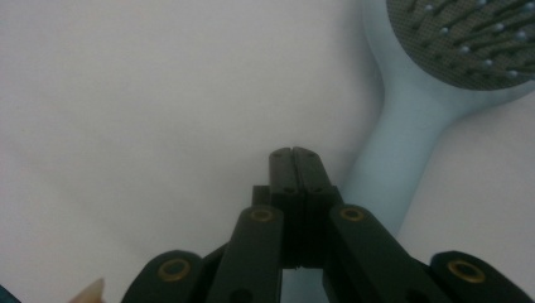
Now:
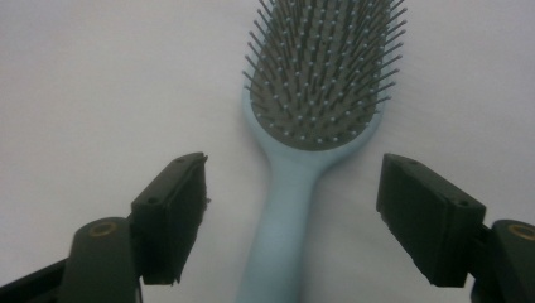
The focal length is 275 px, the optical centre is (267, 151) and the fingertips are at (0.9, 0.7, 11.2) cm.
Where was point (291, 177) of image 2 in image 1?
[419, 118]
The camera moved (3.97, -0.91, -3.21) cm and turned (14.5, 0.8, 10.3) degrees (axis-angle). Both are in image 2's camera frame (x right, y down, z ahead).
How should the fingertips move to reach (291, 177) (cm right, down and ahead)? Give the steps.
Same point in image 1: (419, 118)
Lens distortion: small
With the camera's turn undone = (419, 118) rotated by (-14.5, -0.8, -10.3) degrees = (411, 162)
Parallax in x = 411 − 291 = 120 px
Pixels from centre = 411 − 267 = 144 px
Depth = (focal length × move right − pixels from centre × move ahead) / parallax = (275 × 3.97 − 144 × (-3.21)) / 120 = (1091.75 − (-462.24)) / 120 = 1553.99 / 120 = 12.9 cm
Right of the camera = (x − centre x) × depth / focal length = (291 − 267) × 12.9 / 275 = 1.1 cm
Down from the camera = (y − centre y) × depth / focal length = (177 − 151) × 12.9 / 275 = 1.2 cm
From the fingertips = (right, down, depth) − fingertips = (1.1, 1.2, 12.9) − (0.9, 0.7, 11.2) = (0.2, 0.5, 1.7) cm
Between the fingers? maybe
